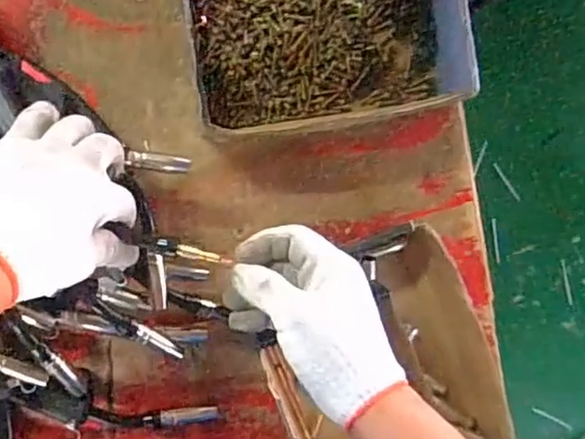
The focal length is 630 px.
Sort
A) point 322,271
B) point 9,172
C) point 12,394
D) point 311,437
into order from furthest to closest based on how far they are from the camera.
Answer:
1. point 311,437
2. point 12,394
3. point 322,271
4. point 9,172

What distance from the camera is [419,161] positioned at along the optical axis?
63.4 cm

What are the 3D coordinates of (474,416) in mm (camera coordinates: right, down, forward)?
(172, 188, 638)

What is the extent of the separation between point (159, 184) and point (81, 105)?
0.336ft

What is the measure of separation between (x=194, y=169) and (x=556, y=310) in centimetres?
119.3

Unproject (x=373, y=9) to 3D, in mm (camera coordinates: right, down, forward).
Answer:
(76, -205, 604)

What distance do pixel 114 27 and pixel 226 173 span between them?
0.18 m

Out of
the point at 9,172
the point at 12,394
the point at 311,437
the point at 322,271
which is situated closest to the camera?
the point at 9,172

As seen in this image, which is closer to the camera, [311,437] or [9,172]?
[9,172]

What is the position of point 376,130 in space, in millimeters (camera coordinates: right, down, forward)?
(80, -90, 624)

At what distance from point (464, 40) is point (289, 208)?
22.0cm

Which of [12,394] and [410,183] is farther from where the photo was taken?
[410,183]

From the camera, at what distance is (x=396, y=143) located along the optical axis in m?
0.63

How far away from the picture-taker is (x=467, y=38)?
0.56 m

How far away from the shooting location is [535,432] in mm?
1556

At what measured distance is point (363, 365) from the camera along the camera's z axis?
42.1 centimetres

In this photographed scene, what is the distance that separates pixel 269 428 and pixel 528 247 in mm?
1051

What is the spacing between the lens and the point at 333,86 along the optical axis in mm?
599

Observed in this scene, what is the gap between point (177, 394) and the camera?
1.966ft

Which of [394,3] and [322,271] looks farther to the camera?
[394,3]

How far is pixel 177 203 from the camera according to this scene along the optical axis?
58.8 cm

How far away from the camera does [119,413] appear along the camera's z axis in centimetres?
59.0

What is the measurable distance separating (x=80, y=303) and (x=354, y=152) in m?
0.30
